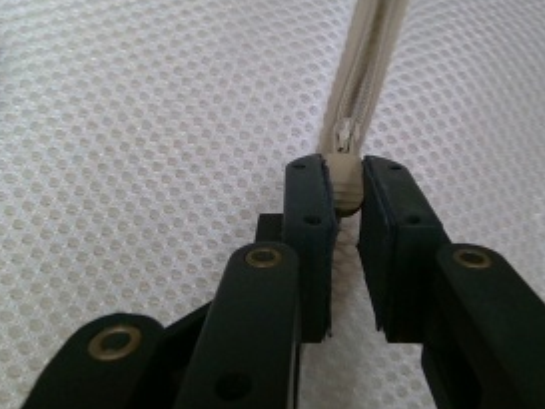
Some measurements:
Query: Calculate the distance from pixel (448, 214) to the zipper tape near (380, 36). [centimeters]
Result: 6.4 centimeters
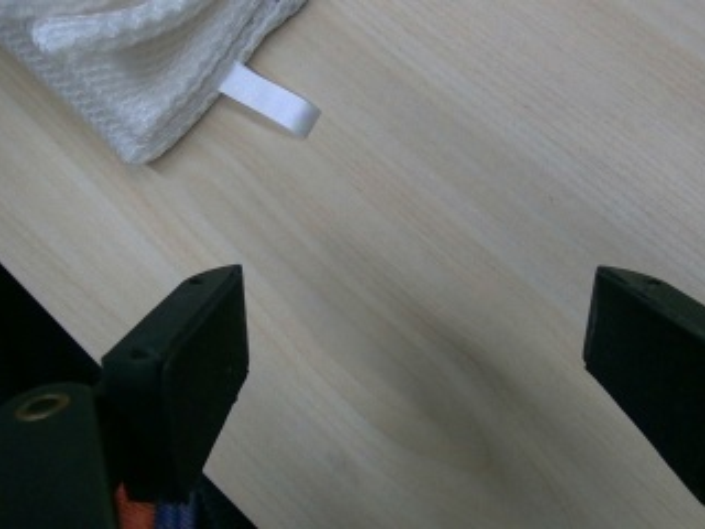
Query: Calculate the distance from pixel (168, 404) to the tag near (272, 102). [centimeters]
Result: 11.1 centimeters
